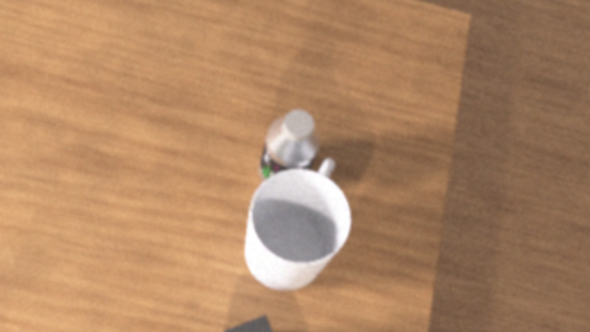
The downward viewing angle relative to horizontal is 64 deg.
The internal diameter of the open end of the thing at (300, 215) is 4 inches.
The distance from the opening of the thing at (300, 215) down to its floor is 4 inches.
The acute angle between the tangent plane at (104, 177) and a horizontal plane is 0 deg.
